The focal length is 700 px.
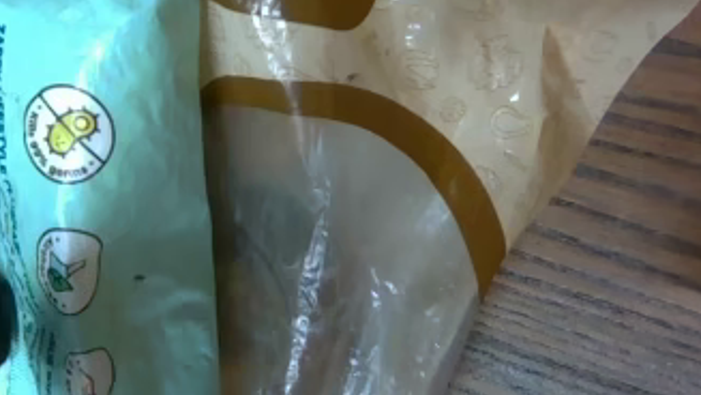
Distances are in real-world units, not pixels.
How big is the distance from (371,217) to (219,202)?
2.5 cm

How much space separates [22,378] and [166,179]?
0.044 meters

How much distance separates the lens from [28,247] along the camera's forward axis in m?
0.101

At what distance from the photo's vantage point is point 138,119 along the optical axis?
0.316ft

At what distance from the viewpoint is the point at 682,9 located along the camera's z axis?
108 mm

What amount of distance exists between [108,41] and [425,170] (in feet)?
0.163

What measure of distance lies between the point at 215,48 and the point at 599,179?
6.7 cm

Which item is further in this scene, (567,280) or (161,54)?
(567,280)

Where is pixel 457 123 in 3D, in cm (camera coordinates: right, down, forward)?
(1.6, -1.1, 10.6)

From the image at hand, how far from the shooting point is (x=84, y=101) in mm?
94

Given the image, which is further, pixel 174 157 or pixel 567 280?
pixel 567 280

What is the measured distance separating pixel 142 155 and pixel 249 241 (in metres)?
0.023

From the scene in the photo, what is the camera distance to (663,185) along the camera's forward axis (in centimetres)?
11.7

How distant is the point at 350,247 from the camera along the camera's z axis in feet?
0.361

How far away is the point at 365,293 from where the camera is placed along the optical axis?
0.371 ft

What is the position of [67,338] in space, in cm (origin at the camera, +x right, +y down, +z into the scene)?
(-4.3, 2.1, 10.2)

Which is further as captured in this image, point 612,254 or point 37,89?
point 612,254

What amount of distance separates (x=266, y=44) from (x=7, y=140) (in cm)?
4.0

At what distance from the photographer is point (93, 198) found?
9.7 centimetres

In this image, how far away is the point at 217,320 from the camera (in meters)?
0.116

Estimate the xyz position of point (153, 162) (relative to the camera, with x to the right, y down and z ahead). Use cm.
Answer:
(-2.9, -0.5, 9.9)
